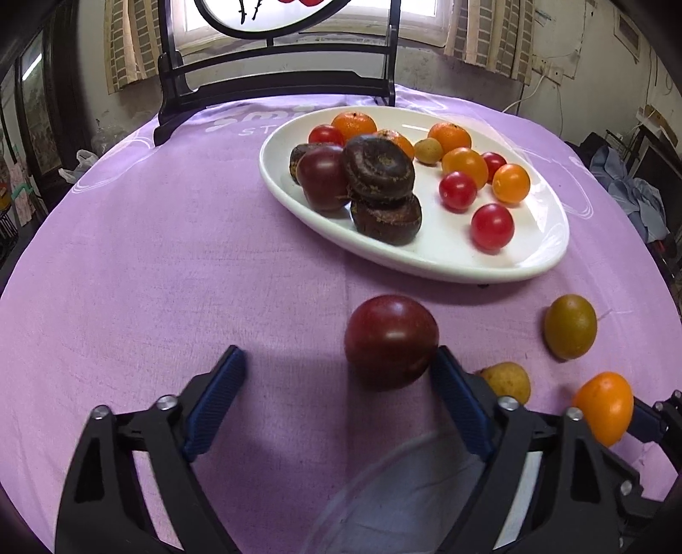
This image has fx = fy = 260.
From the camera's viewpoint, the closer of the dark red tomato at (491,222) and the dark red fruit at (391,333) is the dark red fruit.
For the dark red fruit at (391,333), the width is 0.037 m.
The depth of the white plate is 0.150 m.
